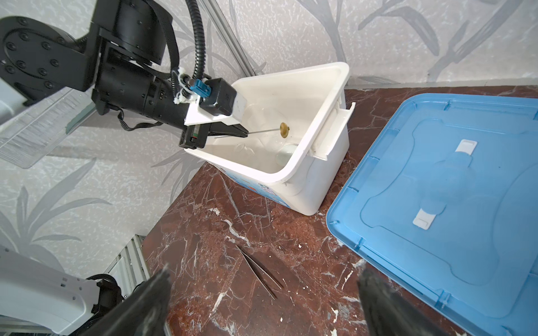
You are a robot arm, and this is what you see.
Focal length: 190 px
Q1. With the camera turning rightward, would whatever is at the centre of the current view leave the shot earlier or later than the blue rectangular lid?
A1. Earlier

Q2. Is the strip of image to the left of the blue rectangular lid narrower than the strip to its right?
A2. No

